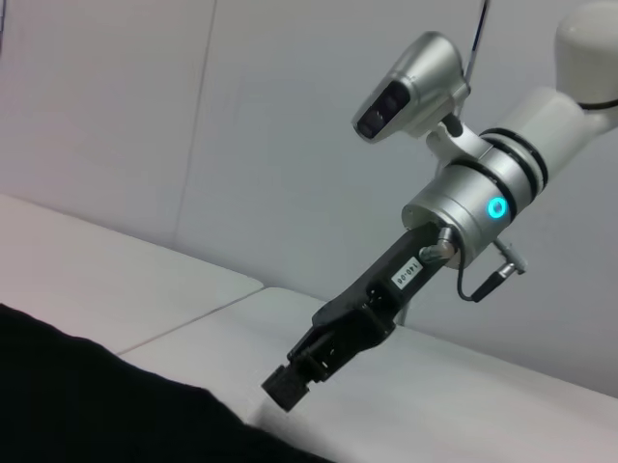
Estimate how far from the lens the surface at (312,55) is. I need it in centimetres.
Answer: The surface at (312,55) sits 83.2 cm from the camera.
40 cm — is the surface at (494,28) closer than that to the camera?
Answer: No
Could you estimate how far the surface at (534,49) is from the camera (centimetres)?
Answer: The camera sees the surface at (534,49) at a depth of 74.3 cm.
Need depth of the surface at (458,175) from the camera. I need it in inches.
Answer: The estimated depth of the surface at (458,175) from the camera is 18.2 in.
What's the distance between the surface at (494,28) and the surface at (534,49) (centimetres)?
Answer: From the surface at (494,28) to the surface at (534,49) it is 5.6 cm.
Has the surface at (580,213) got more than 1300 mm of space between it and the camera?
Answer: No
